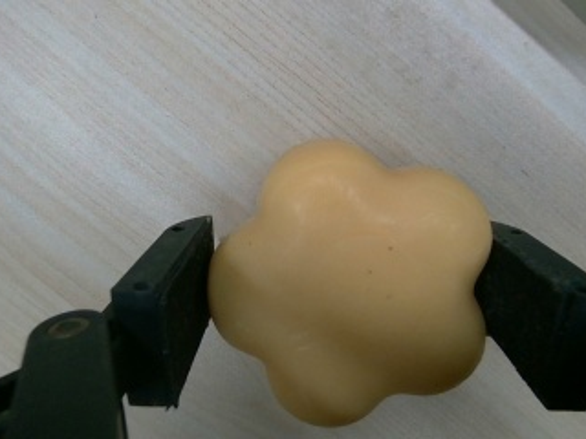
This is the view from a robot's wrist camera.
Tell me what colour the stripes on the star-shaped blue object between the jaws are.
The object between the jaws isn't blue or striped; it's a plain yellow-orange flower shape.
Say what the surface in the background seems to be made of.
It seems to be made of pale wood or a wood-effect laminate.
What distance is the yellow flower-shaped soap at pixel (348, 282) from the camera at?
0.078 m
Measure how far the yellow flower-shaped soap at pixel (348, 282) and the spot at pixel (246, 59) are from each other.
0.079 m
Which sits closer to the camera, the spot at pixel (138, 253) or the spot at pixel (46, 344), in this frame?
the spot at pixel (46, 344)
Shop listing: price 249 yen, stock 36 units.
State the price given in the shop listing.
249 yen
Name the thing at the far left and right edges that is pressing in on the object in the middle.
black gripper fingers
